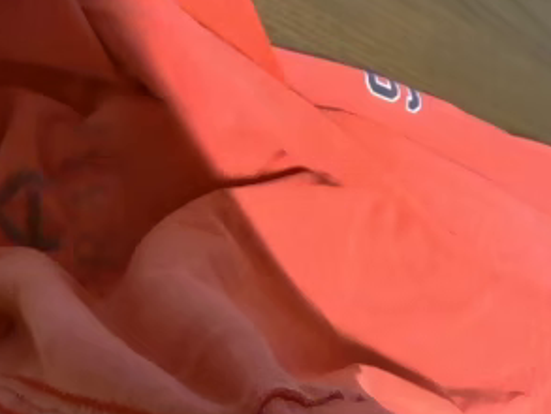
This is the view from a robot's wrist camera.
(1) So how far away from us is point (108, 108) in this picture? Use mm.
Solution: around 319 mm
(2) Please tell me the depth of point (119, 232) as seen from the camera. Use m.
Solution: around 0.314 m
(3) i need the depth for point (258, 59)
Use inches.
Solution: around 14.5 in
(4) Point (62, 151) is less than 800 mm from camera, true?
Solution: yes
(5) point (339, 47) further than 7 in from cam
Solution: yes
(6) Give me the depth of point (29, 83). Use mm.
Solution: around 303 mm
